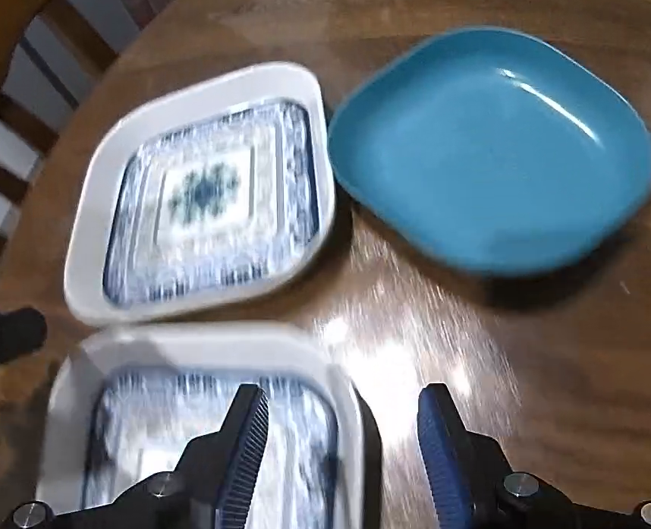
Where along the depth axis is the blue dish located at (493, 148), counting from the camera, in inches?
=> 8.0 in
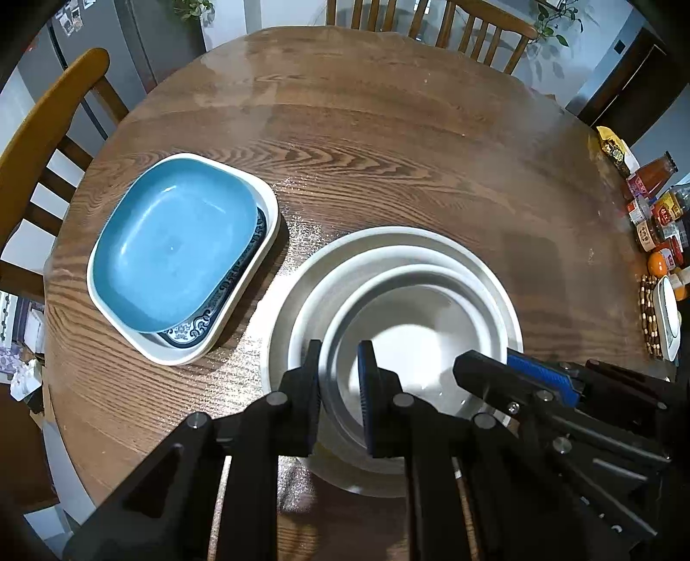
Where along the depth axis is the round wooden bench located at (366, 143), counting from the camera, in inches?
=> 9.1 in
